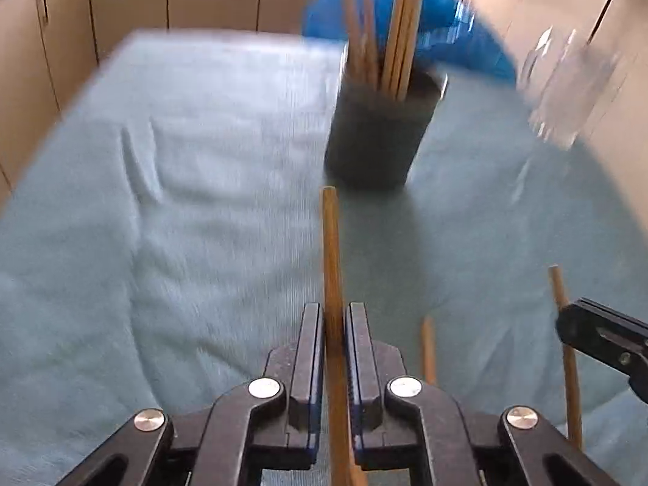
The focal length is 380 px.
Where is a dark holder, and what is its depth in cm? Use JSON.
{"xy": [377, 133], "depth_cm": 26.4}
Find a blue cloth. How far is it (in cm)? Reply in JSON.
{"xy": [150, 256], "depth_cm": 23.4}
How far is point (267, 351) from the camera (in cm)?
21.0
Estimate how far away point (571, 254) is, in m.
0.318
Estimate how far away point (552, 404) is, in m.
0.212
